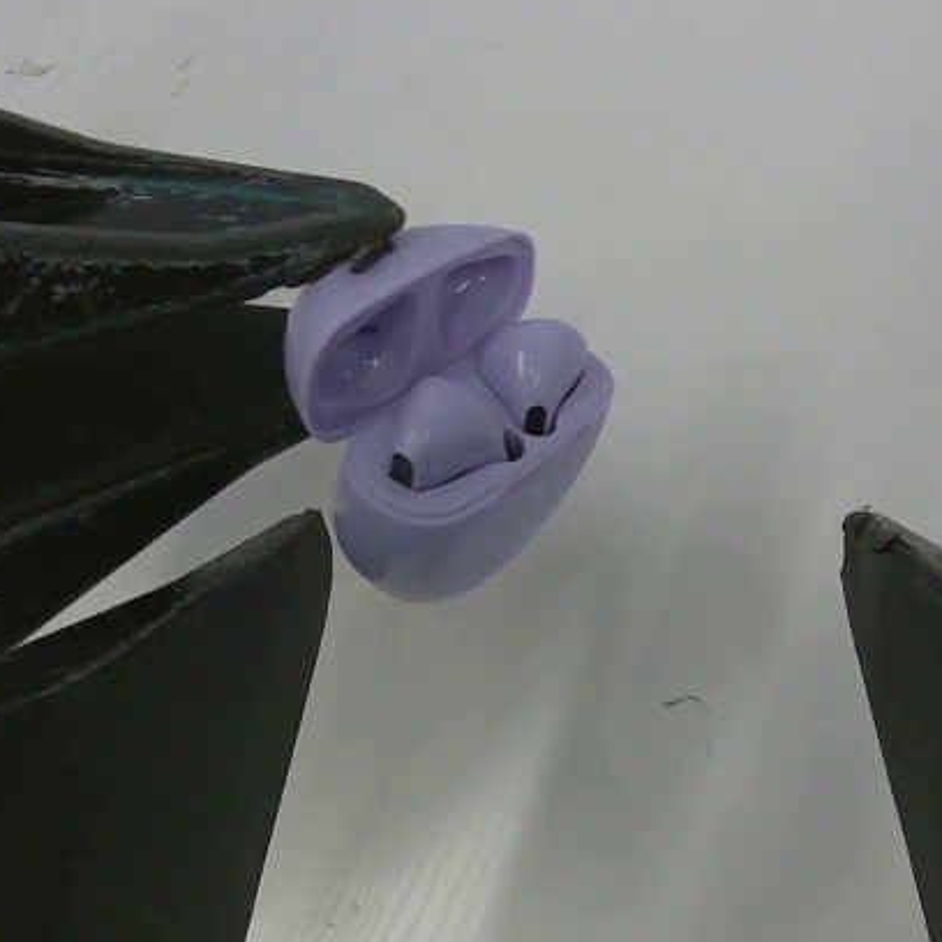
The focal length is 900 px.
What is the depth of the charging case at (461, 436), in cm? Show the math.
True size ≈ 4.4 cm
Opposite edges: (363, 272), (525, 544)
Size in the image = √((525 - 363)² + (544 - 272)²) = 317 px
Depth = focal length × true size / size in the image = 900 × 4.4 / 317 = 12.5 cm
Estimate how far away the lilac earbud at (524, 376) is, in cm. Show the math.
True size ≈ 1.5 cm
Opposite edges: (507, 408), (556, 321)
Size in the image = √((556 - 507)² + (408 - 321)²) = 100 px
Depth = focal length × true size / size in the image = 900 × 1.5 / 100 = 13.5 cm
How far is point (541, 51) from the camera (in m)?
0.343
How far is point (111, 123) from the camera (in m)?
0.338
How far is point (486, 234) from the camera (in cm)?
12.9
